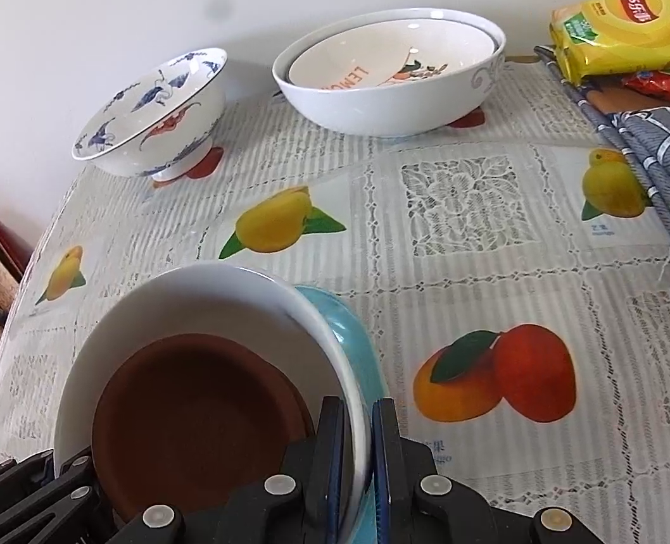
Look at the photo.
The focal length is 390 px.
Question: How much more distant than pixel 436,283 is pixel 401,147?
Answer: Roughly 0.076 metres

Question: How much more distant than pixel 529,446 is pixel 643,127?
Answer: Roughly 0.042 metres

Question: How much more distant than pixel 662,487 is pixel 400,250?
Answer: Roughly 0.121 metres

Question: Checking: how far is pixel 233,183 from my camera right now?
Answer: Roughly 0.324 metres

Question: What distance separates pixel 401,147 from pixel 233,183?
Answer: Roughly 0.143 metres

